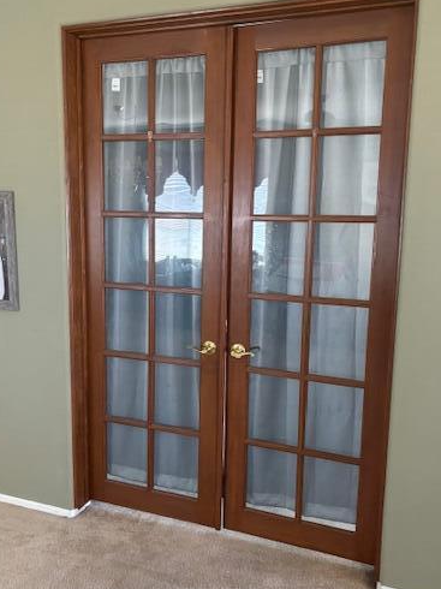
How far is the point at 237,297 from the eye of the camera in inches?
99.4

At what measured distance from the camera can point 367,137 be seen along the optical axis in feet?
7.40

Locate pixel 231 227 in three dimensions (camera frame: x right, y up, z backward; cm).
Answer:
(5, 30, -249)

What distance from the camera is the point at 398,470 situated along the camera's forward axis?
219 cm

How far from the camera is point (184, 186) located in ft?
8.38

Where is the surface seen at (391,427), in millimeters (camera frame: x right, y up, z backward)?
(684, -532, -2187)

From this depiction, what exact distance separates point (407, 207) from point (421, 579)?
4.91 ft

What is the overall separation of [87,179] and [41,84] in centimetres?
46

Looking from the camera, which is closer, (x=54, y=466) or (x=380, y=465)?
(x=380, y=465)

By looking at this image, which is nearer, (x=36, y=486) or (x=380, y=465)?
(x=380, y=465)

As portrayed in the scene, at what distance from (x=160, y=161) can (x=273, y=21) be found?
77 centimetres

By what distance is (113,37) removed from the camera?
8.39ft

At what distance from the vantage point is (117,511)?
2.86 m

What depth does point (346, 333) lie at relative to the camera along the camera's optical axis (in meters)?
2.38

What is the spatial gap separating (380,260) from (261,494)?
126cm

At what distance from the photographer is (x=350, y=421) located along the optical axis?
2.42m

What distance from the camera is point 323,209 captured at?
7.72ft

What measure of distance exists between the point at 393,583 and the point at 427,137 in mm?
1781

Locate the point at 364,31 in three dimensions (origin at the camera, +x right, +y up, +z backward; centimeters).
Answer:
(57, 103, -219)

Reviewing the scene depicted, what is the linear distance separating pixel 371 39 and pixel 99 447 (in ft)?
7.52
